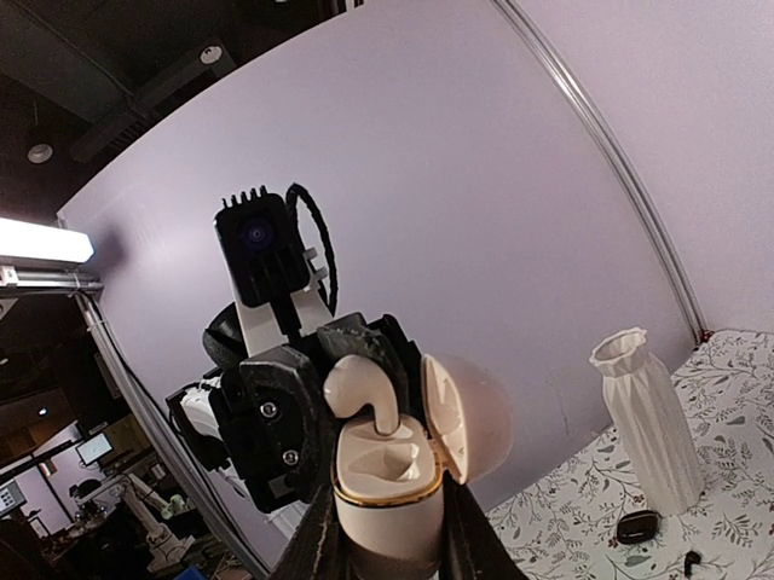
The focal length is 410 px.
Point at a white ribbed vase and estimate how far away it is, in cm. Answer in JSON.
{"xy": [646, 417], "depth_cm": 36.1}
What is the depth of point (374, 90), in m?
0.698
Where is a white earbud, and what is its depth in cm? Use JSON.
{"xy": [359, 384], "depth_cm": 10.5}
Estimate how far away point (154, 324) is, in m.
0.684
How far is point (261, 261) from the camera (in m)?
0.187
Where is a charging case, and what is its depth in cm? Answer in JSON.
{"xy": [385, 489], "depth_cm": 6.9}
